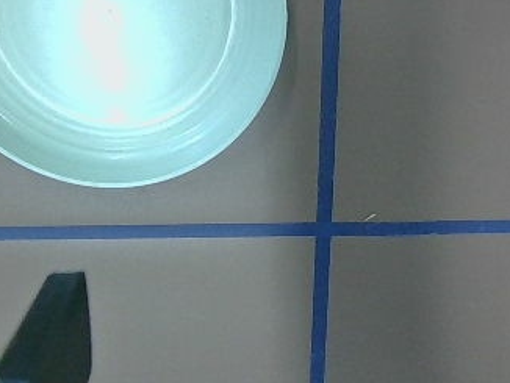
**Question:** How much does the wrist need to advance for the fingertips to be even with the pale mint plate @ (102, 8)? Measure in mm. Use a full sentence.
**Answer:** In the gripper's forward direction, the gap from the tips to the pale mint plate @ (102, 8) measures 261 millimeters.

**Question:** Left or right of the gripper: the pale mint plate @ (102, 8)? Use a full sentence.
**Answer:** Relative to the gripper, the pale mint plate @ (102, 8) is on the left.

